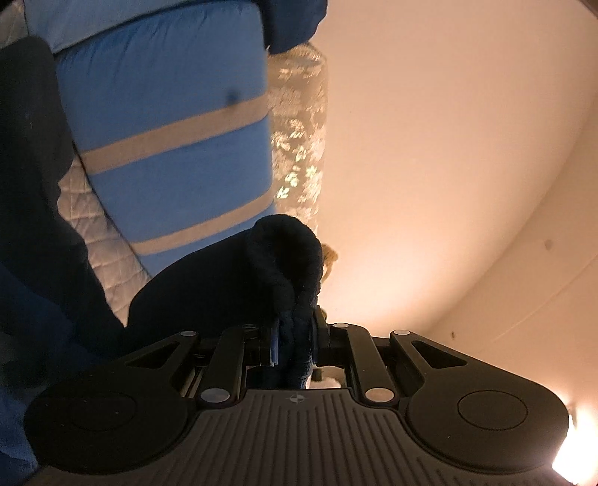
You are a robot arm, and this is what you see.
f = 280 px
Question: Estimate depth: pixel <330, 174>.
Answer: 87.5 centimetres or so.

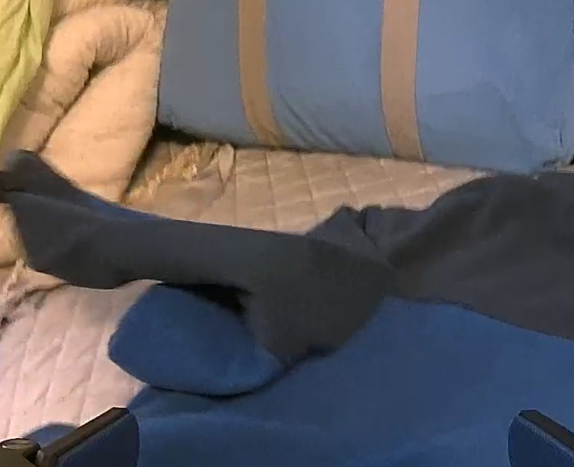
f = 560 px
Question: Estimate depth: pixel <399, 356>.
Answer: 36.1 centimetres or so.

